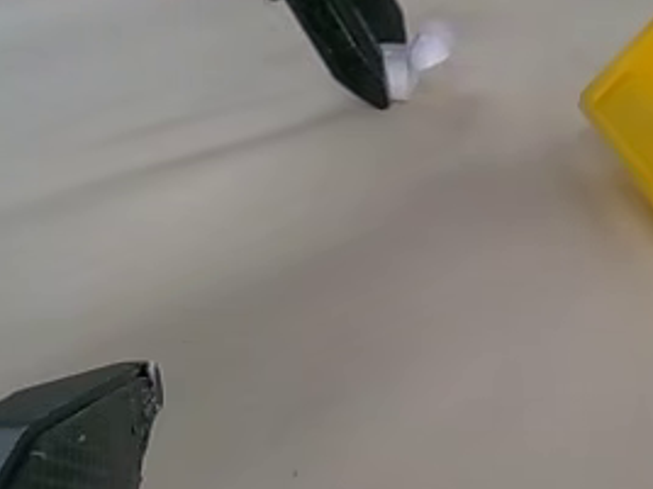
closest to lens, the spot at (330, 144) or the spot at (291, 239) - The spot at (291, 239)
the spot at (300, 113) or the spot at (242, 283) in front - The spot at (242, 283)
the spot at (288, 249) vs the spot at (35, 358) closest - The spot at (35, 358)
camera-to-spot at (64, 244) distance - 39.7 cm
direct distance the spot at (242, 283)–the spot at (64, 244) - 8.0 cm
